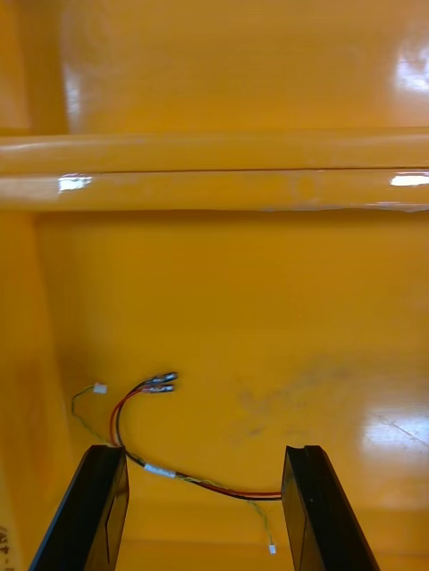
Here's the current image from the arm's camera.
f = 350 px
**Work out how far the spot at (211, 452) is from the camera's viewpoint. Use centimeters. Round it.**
26cm

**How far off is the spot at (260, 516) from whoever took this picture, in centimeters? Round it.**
27cm

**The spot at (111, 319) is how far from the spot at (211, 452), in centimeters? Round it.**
12cm

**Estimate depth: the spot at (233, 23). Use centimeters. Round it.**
18cm

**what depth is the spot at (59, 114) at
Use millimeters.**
202mm

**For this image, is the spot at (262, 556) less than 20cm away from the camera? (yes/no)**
no

